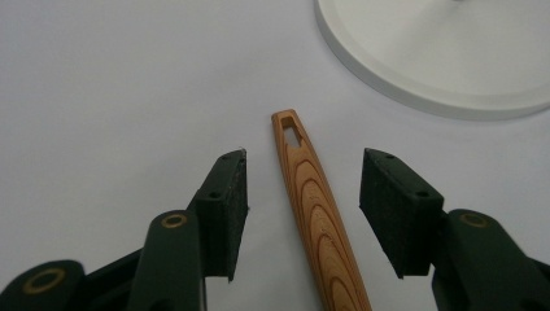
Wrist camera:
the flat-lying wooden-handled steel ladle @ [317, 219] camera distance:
13.7 centimeters
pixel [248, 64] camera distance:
19.9 centimeters
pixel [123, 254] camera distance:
15.1 centimeters
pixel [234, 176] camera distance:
8.5 centimeters
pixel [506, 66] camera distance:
19.0 centimeters
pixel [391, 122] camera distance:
17.8 centimeters
